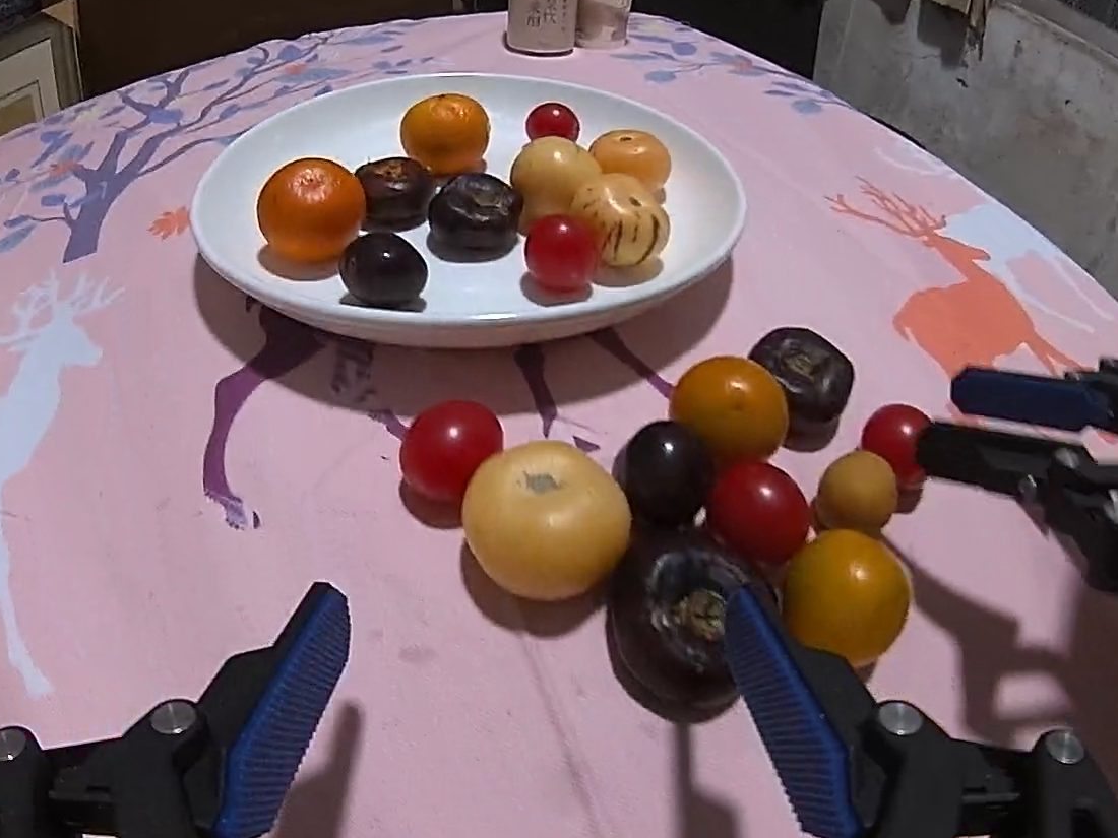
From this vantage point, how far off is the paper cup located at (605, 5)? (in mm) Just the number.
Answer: 503
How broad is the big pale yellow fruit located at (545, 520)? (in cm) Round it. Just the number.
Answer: 4
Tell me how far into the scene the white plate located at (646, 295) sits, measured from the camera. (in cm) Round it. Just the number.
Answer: 20
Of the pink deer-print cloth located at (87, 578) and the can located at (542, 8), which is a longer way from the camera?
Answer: can
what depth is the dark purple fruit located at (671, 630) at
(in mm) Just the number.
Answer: 142
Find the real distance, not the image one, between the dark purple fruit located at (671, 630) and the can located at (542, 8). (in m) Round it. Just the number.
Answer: 0.55
